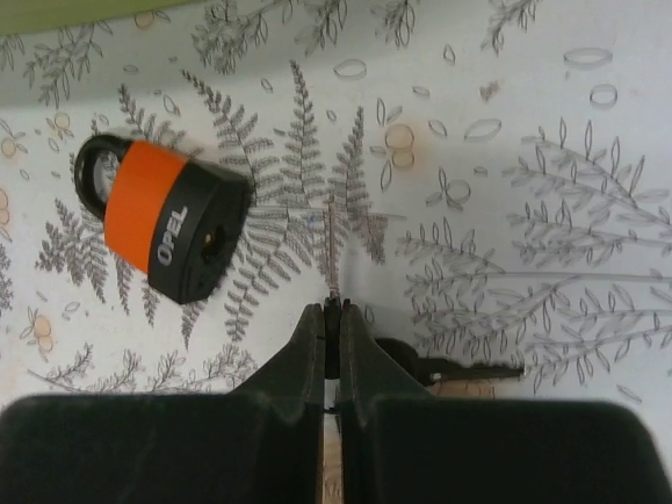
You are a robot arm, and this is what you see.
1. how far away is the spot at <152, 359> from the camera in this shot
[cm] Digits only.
18.3
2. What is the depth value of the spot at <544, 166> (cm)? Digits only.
12.8
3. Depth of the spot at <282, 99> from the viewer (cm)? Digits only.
15.2
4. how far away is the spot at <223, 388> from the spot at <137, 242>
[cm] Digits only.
6.4
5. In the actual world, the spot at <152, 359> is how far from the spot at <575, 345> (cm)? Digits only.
15.4
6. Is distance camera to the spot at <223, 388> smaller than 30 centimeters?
yep
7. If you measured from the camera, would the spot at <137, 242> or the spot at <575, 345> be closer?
spot at <575, 345>
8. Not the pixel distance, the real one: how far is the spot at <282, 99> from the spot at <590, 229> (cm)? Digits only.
10.2
